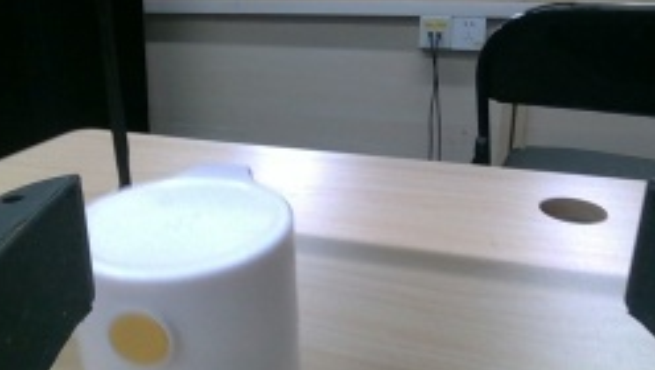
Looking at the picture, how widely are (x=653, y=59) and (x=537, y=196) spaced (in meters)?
0.463

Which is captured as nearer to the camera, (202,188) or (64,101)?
(202,188)

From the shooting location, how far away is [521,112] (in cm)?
147.3

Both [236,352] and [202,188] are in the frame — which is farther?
[202,188]

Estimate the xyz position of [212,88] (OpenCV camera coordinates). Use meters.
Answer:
(-0.353, -0.297, 1.737)

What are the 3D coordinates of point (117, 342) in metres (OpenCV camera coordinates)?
(-0.048, 0.036, 0.130)

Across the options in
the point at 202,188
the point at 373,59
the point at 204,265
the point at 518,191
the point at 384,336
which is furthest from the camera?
the point at 373,59

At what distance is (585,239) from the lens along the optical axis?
416 mm

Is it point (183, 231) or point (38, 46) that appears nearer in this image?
point (183, 231)

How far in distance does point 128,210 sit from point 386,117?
1494 millimetres

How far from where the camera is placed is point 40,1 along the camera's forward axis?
136.4cm

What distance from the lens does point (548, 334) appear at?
0.317 meters

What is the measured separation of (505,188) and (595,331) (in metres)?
0.203

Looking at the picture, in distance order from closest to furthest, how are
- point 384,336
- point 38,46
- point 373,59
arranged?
point 384,336
point 38,46
point 373,59

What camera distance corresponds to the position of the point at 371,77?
1.592 metres

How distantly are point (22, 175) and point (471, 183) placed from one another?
0.424 m

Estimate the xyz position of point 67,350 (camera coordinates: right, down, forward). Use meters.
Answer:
(-0.139, 0.088, 0.304)

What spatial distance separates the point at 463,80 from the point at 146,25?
96.3cm

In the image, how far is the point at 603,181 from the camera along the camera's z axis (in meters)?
0.524

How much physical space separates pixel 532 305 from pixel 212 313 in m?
0.259

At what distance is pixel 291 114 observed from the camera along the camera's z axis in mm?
1699

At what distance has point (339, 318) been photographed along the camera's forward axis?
331 mm

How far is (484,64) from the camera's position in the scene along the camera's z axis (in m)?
0.921
